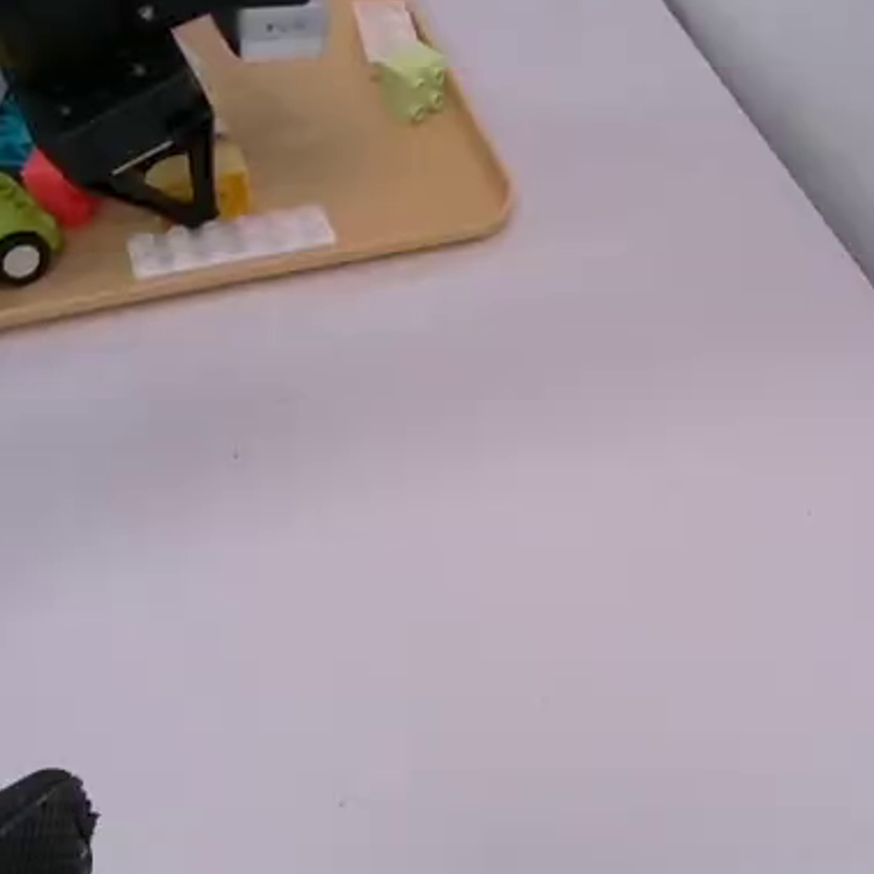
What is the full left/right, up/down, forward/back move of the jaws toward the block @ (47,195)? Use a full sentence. The TCP reaches the block @ (47,195) after a tool-frame translation of 22.7 cm left, 1.0 cm up and 37.3 cm forward.
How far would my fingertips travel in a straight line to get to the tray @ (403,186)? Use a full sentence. The Euclidean distance from the gripper fingertips to the tray is 44.5 cm.
